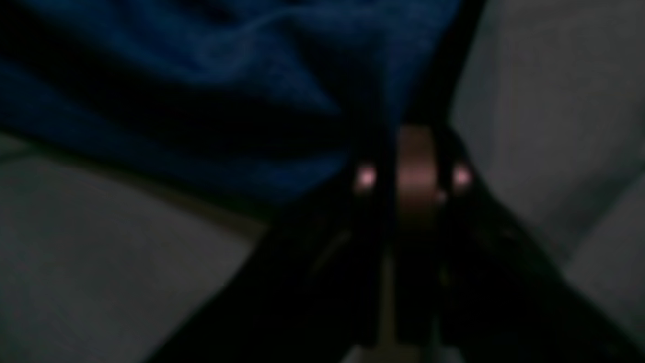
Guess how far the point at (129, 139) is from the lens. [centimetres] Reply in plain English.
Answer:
The point at (129, 139) sits 16.3 cm from the camera.
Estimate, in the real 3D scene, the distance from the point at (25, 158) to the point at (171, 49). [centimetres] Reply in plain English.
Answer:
The actual distance between the point at (25, 158) and the point at (171, 49) is close to 6.9 cm.
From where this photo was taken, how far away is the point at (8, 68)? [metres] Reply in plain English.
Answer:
The point at (8, 68) has a depth from the camera of 0.185 m.
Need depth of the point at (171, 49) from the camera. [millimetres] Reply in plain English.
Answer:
From where the picture was taken, the point at (171, 49) is about 157 mm away.
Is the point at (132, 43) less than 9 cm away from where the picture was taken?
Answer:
Nope
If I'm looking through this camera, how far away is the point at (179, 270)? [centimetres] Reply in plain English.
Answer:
From the viewpoint of this photo, the point at (179, 270) is 15.7 cm away.
